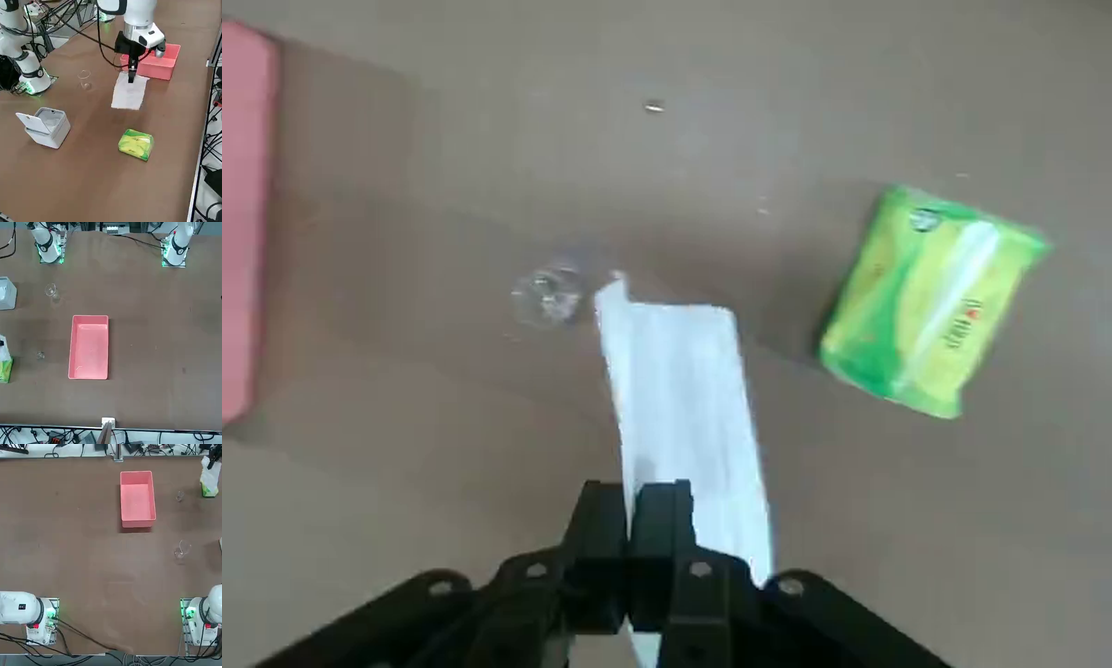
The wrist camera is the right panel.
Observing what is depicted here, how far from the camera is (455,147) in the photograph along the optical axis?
0.390 m

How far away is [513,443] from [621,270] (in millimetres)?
174

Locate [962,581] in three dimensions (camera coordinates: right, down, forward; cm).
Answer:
(24.5, 20.3, 45.0)

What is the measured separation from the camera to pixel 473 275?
41.4 cm

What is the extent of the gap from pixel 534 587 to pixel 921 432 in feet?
1.281

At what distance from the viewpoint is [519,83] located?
375mm

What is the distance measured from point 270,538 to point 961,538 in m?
0.614

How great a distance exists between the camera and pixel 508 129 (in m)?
0.383

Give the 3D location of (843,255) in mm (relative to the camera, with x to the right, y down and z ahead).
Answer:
(124, -61, 387)

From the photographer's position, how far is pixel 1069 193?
36.5cm

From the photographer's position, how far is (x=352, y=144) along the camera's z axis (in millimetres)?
395

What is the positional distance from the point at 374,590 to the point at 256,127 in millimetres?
407

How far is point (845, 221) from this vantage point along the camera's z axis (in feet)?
1.251

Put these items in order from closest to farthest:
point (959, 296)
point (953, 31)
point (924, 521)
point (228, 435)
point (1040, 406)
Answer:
point (959, 296) → point (953, 31) → point (1040, 406) → point (924, 521) → point (228, 435)

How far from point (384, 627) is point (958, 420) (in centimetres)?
42.2

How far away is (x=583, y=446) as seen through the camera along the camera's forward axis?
0.444 meters

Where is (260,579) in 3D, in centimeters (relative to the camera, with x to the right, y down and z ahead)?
(-39.0, 22.8, 50.9)

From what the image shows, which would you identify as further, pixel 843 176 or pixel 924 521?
pixel 924 521

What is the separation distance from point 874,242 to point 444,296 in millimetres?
322

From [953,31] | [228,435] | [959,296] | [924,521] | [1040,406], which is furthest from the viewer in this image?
[228,435]

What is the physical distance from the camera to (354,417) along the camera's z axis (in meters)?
0.454

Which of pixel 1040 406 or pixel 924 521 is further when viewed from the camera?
pixel 924 521

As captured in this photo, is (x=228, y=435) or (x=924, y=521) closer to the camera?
(x=924, y=521)
